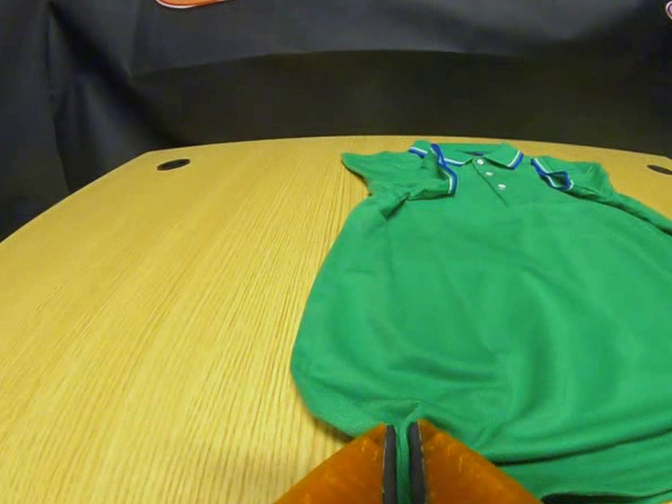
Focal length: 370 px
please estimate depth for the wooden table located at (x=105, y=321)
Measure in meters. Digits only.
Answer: 0.22
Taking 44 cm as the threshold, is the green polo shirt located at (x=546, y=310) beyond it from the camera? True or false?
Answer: false
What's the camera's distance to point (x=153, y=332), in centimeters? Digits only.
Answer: 21
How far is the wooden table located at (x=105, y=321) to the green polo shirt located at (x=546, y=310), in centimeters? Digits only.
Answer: 29
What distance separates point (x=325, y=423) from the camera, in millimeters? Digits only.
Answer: 149
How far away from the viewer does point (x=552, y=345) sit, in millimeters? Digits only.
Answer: 164
